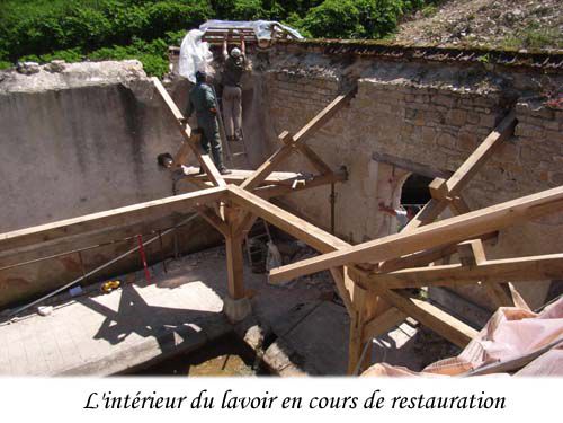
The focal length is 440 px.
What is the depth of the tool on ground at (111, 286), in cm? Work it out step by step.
Edges: (101, 290), (121, 281)
Actual span ≈ 38.0 cm
Span in the image = √((121 − 101)² + (290 − 281)²) = 22 px
Distance from the camera = focal length × actual span ÷ span in the image = 440 × 38.0 ÷ 22 = 760.0 cm
